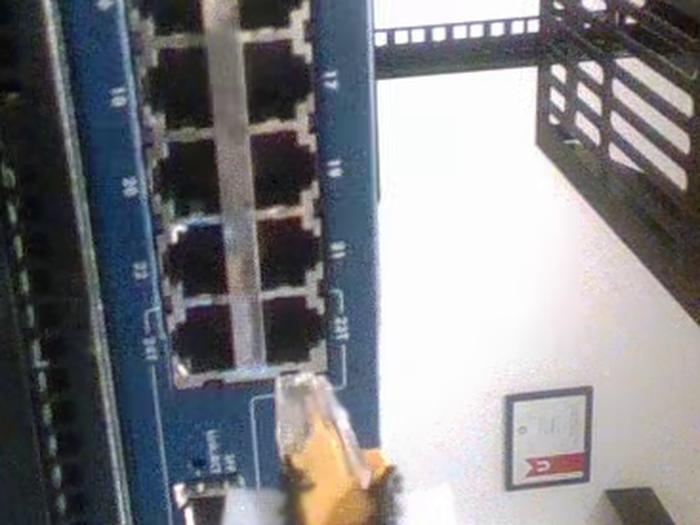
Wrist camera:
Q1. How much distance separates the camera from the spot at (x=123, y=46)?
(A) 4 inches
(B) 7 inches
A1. B

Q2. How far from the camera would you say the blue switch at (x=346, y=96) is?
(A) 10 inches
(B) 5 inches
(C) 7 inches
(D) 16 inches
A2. C

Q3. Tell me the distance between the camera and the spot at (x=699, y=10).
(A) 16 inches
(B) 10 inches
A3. A

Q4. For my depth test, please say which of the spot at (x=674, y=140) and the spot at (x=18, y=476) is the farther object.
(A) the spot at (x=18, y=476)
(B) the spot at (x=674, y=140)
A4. B

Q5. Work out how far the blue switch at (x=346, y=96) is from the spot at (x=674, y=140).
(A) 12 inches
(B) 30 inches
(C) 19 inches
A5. A

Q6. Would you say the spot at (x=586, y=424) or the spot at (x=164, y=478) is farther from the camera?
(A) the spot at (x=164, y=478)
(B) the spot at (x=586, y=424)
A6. B

